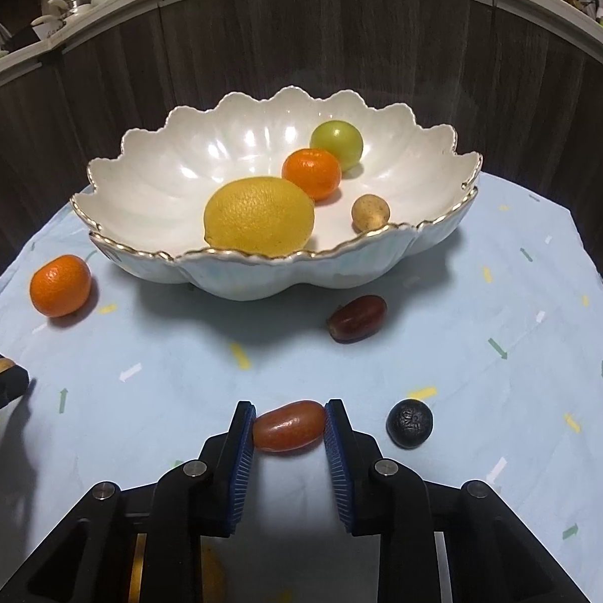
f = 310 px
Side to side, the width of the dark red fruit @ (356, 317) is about 2cm.
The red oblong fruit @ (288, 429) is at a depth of 11cm.
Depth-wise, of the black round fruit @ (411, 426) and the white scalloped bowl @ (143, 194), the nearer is the black round fruit.
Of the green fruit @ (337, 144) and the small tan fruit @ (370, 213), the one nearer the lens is the small tan fruit.
